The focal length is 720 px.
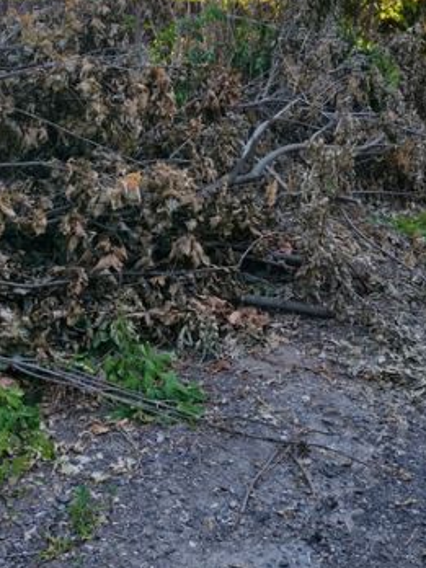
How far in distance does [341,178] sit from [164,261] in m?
1.47

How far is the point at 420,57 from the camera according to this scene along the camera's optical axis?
254 inches

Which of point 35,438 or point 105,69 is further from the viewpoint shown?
point 105,69

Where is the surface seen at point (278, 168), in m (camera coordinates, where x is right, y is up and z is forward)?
(0.41, 0.73, 4.52)

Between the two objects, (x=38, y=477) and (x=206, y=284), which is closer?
(x=38, y=477)

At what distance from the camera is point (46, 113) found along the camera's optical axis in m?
3.63

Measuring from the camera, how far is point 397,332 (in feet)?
11.9

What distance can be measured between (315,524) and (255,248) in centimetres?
184

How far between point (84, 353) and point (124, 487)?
33.0 inches

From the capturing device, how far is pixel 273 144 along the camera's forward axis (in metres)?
4.98

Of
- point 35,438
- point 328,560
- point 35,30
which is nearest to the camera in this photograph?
point 328,560

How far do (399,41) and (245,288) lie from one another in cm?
340

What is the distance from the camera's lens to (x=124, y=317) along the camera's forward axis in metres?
3.22

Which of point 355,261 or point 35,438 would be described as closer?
point 35,438

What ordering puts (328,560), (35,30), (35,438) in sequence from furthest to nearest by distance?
(35,30) → (35,438) → (328,560)

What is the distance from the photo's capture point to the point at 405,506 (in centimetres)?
250

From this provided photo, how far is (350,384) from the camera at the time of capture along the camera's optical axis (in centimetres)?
326

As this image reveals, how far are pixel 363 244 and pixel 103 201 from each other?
1.71 metres

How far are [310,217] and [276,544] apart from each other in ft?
6.01

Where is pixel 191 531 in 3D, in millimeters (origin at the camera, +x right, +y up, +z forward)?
(-71, -757, 2316)

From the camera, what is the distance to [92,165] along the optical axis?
11.6 ft

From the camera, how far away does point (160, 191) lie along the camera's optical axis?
3486 mm

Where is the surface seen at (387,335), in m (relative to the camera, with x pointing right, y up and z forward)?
(0.84, -0.24, 3.63)
